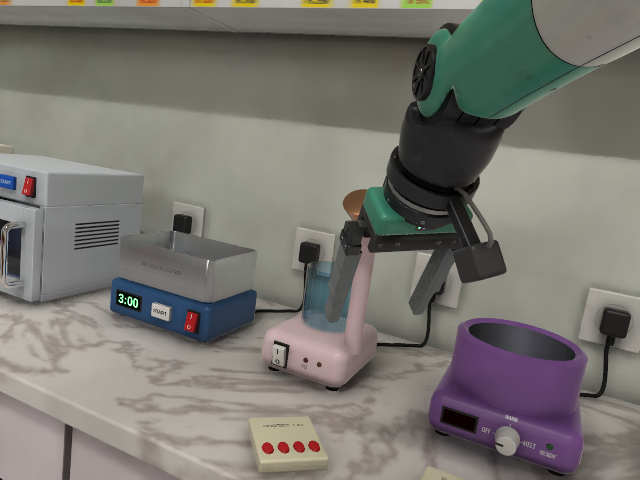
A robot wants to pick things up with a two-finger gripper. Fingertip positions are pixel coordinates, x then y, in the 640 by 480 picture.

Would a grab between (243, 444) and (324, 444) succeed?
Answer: Yes

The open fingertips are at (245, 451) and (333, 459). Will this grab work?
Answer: Yes

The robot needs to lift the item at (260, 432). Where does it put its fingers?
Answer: [[242, 447], [326, 444]]

